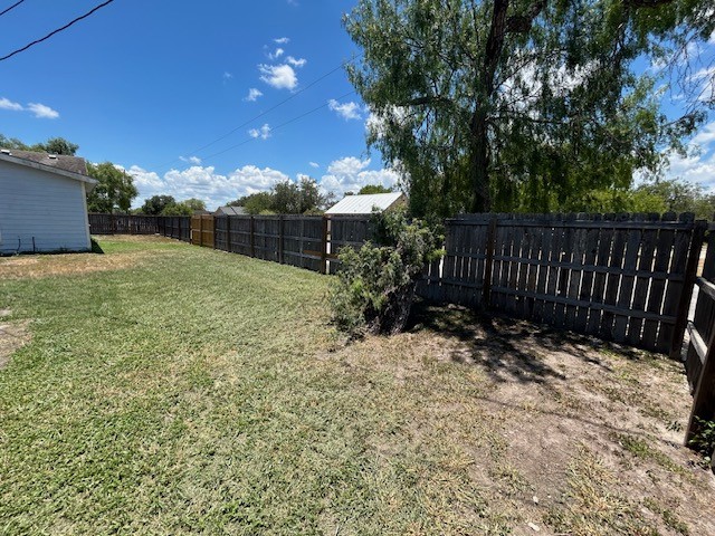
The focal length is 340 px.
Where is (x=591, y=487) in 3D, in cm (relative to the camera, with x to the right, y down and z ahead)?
(135, 127, 193)

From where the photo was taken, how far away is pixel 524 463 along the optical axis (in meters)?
2.12

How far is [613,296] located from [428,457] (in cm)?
343

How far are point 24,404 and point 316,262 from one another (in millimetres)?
7141

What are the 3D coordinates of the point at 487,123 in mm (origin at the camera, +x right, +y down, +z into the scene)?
(2575, -2863, 6629)

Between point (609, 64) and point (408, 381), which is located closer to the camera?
point (408, 381)

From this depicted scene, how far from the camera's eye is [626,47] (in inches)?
231

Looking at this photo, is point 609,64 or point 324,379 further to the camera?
point 609,64

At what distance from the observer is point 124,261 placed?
10.5 meters

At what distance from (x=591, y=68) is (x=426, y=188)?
3.58 meters

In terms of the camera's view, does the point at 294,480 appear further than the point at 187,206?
No

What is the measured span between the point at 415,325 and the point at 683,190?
168 feet

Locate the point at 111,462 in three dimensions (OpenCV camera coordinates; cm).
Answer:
(-154, 122, 209)

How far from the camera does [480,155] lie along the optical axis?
263 inches

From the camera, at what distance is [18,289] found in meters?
6.44

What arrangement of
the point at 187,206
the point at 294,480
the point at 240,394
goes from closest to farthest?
the point at 294,480, the point at 240,394, the point at 187,206

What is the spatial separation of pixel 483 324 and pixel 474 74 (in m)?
4.58

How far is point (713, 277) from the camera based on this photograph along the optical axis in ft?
9.63

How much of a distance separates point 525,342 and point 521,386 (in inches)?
48.5

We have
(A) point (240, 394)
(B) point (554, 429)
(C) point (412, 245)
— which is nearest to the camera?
(B) point (554, 429)

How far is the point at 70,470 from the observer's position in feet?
6.61

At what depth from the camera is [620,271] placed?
404 centimetres

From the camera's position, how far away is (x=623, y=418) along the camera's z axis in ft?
8.50
